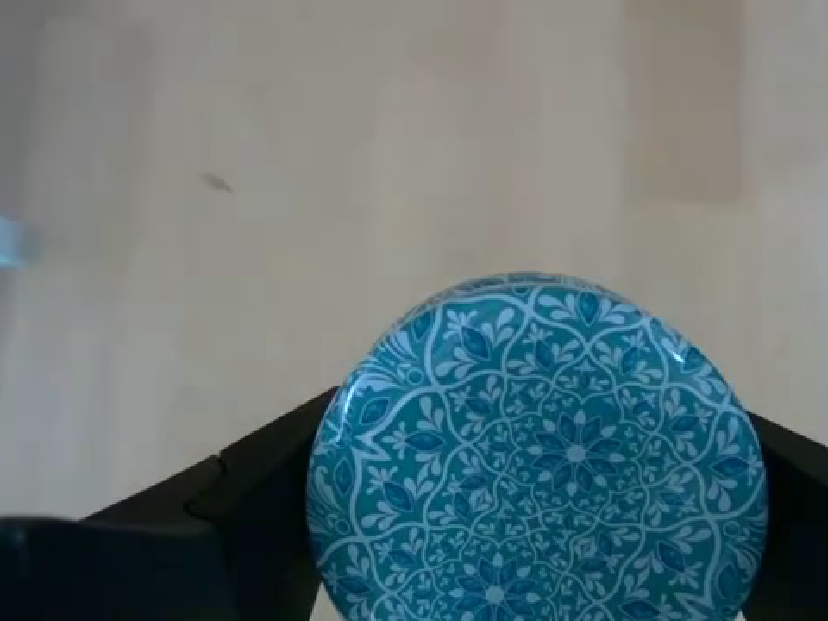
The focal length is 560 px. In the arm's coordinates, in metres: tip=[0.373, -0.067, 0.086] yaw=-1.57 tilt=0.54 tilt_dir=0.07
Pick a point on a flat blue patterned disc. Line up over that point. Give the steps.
Flat blue patterned disc: at (537, 452)
Spot straight below the gripper: (515, 414)
Gap right in the image ≈ 0.001 m
Gap up in the image ≈ -0.005 m
Image right, in the arm's axes = (cos(yaw), sin(yaw)) = (cos(-1.57), sin(-1.57)) = (0.001, -1.000)
Image up, in the arm's axes = (-sin(yaw), cos(yaw)) = (1.000, 0.001)
Move = gap right × image right + gap up × image up = 0.001 × (0.001, -1.000) + (-0.005) × (1.000, 0.001) = (-0.005, -0.001) m
Target = tip + move = (0.373, -0.067) + (-0.005, -0.001) = (0.368, -0.068) m
Distance to move = √((-0.005)² + (-0.001)²) = 0.005 m
Lined up to begin with (within 0.02 m)? 0.005 < 0.02, so yes
